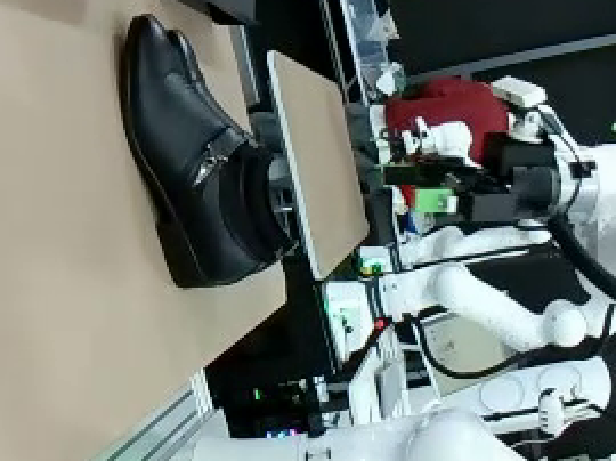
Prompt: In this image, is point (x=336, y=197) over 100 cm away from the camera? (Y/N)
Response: Y

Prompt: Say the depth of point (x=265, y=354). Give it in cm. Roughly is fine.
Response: That's 220 cm.

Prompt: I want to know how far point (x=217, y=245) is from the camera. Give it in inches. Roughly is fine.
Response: Its depth is about 30 in.

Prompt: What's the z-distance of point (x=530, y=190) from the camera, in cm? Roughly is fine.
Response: The camera is 84 cm from point (x=530, y=190).

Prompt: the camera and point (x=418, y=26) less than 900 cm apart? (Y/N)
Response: Y

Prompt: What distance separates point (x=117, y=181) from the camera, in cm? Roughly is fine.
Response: Looks like 71 cm.

